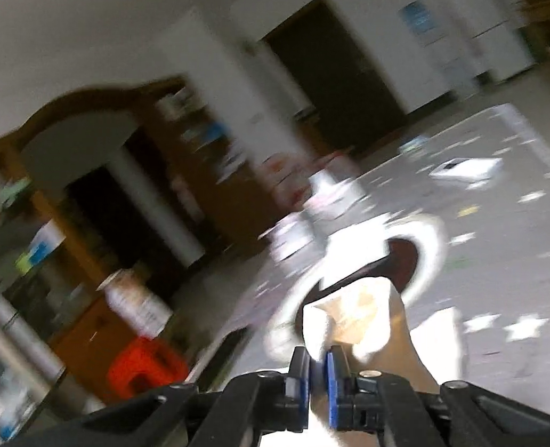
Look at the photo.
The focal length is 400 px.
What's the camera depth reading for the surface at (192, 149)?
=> Approximately 399 cm.
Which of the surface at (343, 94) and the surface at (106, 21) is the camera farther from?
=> The surface at (343, 94).
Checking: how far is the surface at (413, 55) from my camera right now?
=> Approximately 430 cm.
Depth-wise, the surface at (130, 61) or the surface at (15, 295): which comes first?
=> The surface at (15, 295).
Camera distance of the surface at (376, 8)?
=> Approximately 421 cm.
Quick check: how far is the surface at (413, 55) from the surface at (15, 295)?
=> Approximately 468 cm.
